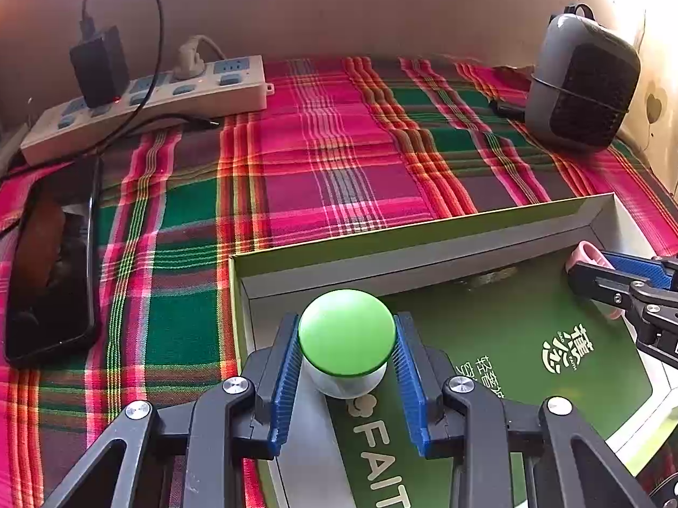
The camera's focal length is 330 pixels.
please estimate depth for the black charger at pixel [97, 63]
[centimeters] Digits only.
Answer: 19.2
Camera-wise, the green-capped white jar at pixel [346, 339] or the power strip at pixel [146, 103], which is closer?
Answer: green-capped white jar
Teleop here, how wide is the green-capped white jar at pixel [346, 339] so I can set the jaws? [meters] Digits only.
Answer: 0.033
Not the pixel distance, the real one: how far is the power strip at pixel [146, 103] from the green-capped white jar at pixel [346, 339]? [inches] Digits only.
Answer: 9.8
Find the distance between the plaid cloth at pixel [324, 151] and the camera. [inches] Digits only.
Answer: 8.9
